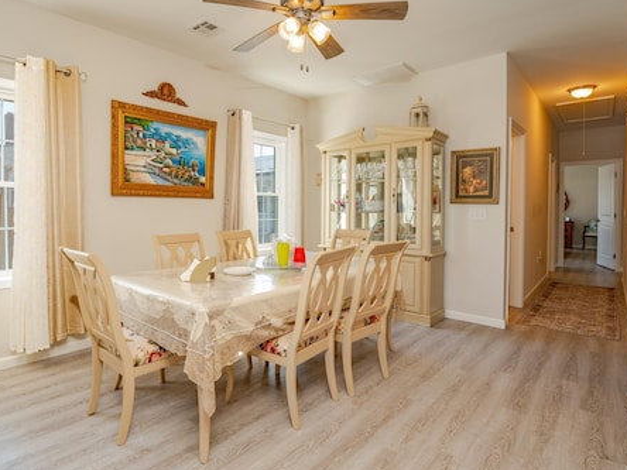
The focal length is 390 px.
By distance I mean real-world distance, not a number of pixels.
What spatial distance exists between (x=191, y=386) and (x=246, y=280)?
0.87m

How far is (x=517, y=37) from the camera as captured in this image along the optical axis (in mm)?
3609

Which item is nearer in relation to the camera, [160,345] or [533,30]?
[160,345]

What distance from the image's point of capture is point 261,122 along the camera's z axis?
4698mm

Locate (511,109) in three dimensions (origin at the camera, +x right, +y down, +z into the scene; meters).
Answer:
(2.03, -1.33, 4.30)

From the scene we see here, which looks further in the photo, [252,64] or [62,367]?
[252,64]

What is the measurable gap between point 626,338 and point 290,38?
398cm

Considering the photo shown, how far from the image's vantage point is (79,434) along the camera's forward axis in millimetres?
1970

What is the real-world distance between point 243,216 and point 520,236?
342 centimetres

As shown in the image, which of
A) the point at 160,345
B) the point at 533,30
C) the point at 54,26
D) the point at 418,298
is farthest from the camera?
the point at 418,298

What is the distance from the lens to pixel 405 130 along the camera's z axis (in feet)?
13.7

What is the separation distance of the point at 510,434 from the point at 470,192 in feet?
8.42

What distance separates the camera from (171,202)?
366 centimetres

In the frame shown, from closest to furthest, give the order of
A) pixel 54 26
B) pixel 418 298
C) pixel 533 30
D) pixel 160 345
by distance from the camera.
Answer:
pixel 160 345 → pixel 54 26 → pixel 533 30 → pixel 418 298

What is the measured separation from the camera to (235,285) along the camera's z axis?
220cm

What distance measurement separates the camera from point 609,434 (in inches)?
92.6

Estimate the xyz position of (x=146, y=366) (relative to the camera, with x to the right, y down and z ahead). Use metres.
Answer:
(-0.88, 0.68, 1.95)

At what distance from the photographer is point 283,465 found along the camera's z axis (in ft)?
6.17

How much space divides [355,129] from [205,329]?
3.82m

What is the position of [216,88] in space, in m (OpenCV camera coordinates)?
(-1.07, -1.61, 4.04)

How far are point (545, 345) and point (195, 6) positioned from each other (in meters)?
4.04

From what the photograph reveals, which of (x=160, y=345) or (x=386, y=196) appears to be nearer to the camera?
(x=160, y=345)

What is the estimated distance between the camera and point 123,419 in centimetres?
190
